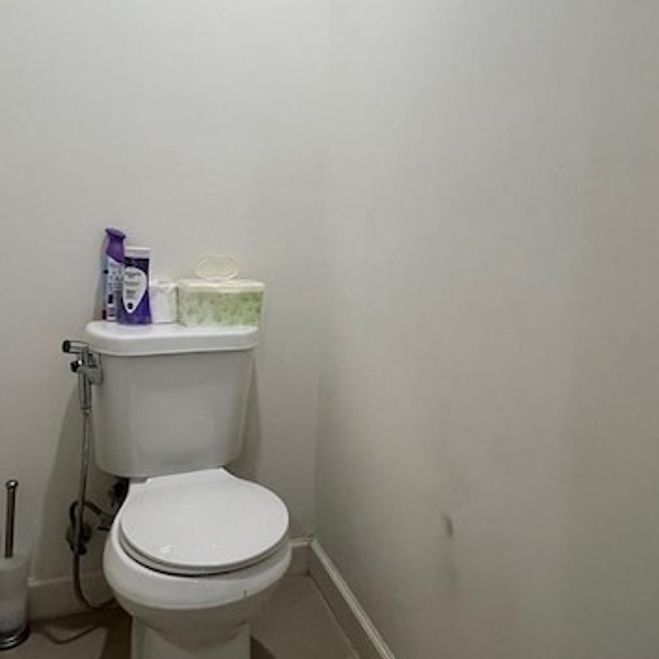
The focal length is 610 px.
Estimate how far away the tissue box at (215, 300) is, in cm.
163.8
